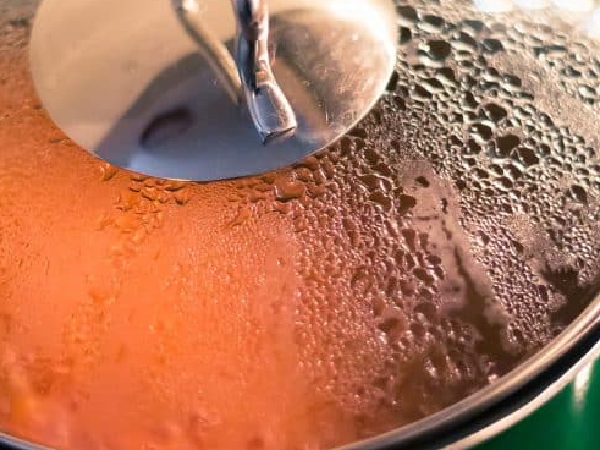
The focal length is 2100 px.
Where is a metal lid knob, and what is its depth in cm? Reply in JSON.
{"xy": [179, 48], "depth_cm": 42.1}
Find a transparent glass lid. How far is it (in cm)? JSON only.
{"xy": [267, 252], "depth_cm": 39.9}
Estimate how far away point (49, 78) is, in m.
0.420
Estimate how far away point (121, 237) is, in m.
0.400
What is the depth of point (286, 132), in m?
0.408
